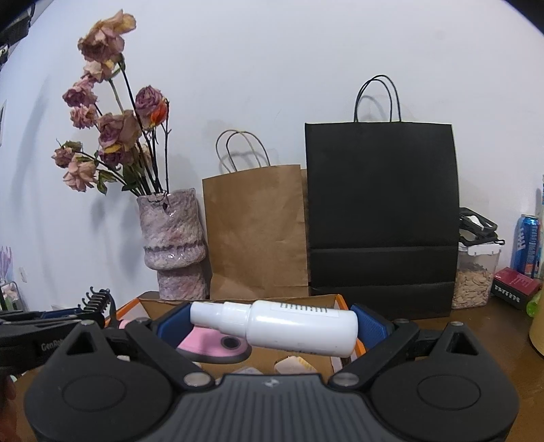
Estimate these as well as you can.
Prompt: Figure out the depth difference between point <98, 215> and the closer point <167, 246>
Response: roughly 19.1 centimetres

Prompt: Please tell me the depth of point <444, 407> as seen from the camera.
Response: roughly 3.8 centimetres

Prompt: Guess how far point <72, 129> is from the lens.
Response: roughly 59.0 centimetres

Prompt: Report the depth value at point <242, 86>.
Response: roughly 45.9 centimetres

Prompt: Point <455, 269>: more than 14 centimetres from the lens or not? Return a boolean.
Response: true

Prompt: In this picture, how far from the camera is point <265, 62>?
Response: roughly 43.5 centimetres

